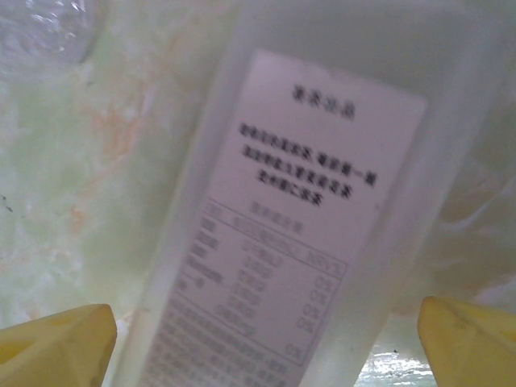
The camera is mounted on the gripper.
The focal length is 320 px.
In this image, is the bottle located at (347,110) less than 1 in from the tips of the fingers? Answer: No.
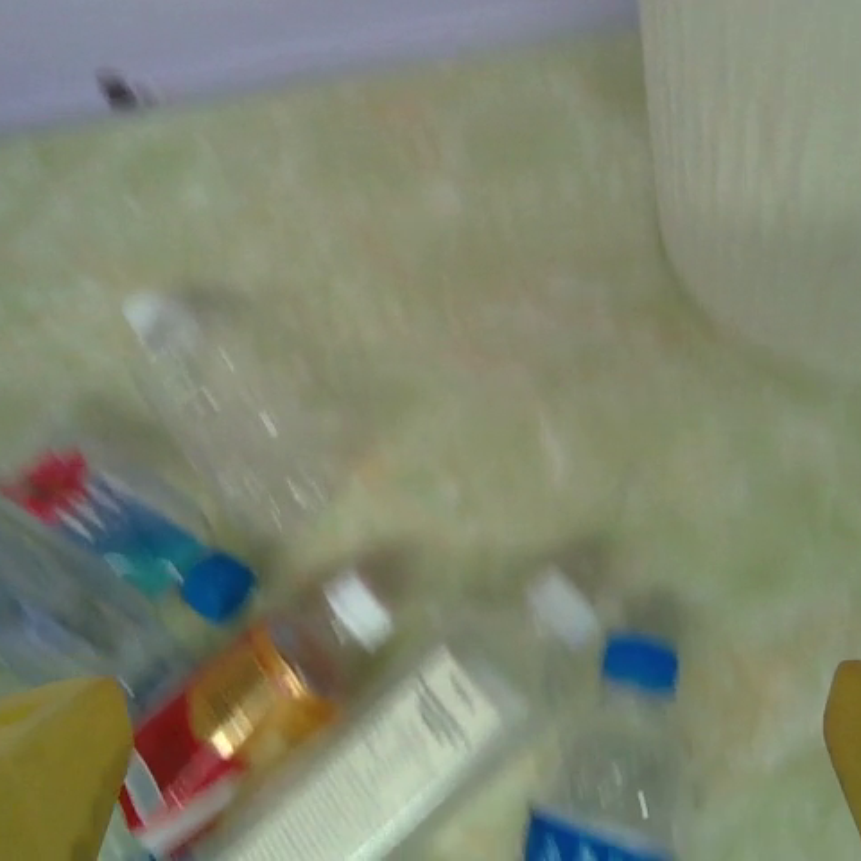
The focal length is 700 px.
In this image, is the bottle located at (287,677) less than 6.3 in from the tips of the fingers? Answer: No.
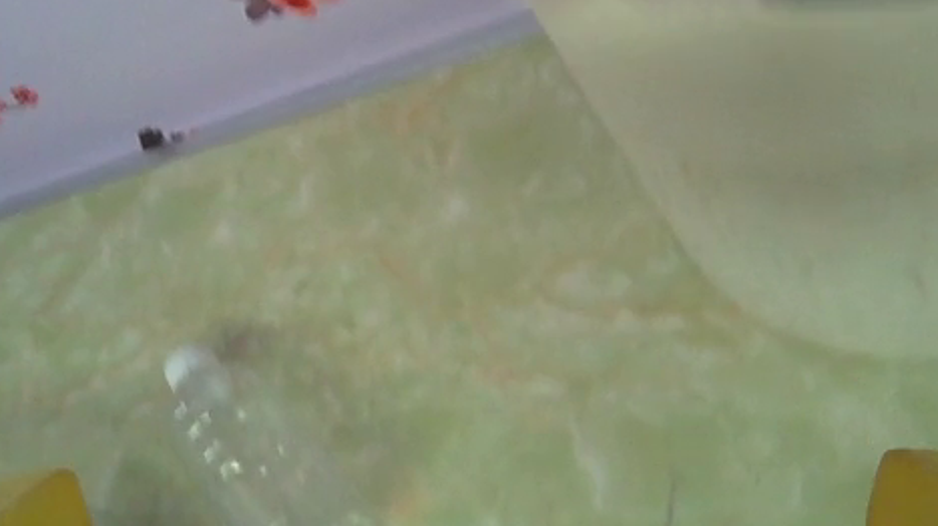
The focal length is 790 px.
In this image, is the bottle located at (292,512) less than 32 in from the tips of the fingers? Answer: Yes.
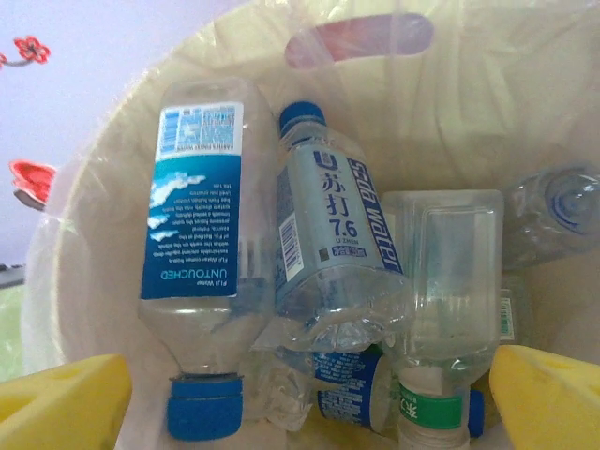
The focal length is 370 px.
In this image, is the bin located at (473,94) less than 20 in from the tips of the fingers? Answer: Yes.
